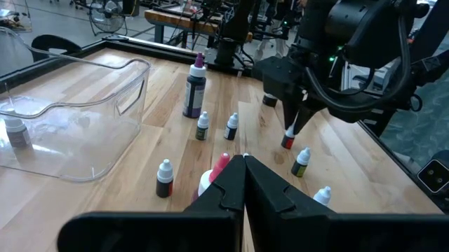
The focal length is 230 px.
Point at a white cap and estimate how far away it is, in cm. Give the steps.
Pixel: (165, 167)
Opposite edges: (165, 159), (165, 183)
Span in pixels = 183 - 159 = 24 px
Real span ≈ 2.6 cm
Distance from the camera = focal length · real span / span in pixels = 230 · 2.6 / 24 = 24.9 cm
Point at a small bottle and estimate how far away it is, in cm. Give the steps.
Pixel: (233, 122)
Opposite edges: (228, 139), (235, 113)
Span in pixels = √((235 - 228)² + (139 - 113)²) = 27 px
Real span ≈ 4.7 cm
Distance from the camera = focal length · real span / span in pixels = 230 · 4.7 / 27 = 40.0 cm
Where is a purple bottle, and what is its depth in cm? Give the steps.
Pixel: (195, 85)
Opposite edges: (190, 117), (200, 52)
Span in pixels = √((200 - 190)² + (117 - 52)²) = 66 px
Real span ≈ 11.8 cm
Distance from the camera = focal length · real span / span in pixels = 230 · 11.8 / 66 = 41.1 cm
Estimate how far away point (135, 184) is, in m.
0.269
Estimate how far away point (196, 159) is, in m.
0.330
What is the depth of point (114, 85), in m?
0.483
